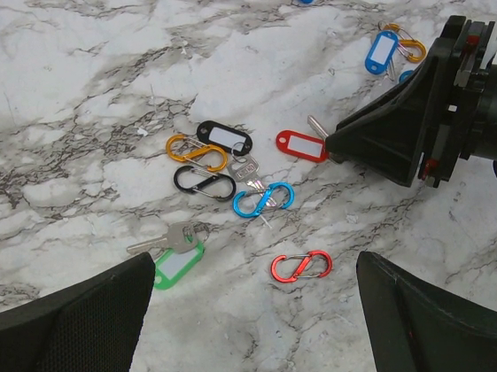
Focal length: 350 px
Which side of the red-tagged key seen at (296, 143), right or left from the camera's view, is farther from the green-tagged key seen at (172, 266) for a hand to reach in?
A) left
B) right
B
Filling the blank in 'the red-tagged key seen at (296, 143) is to the ___ of the green-tagged key seen at (172, 266)', which word makes it false, right or left?
A) right
B) left
B
Reading the photo row by row from the top, which of the red-tagged key seen at (296, 143) or the green-tagged key seen at (172, 266) would you reach first?
A) the red-tagged key
B) the green-tagged key
A
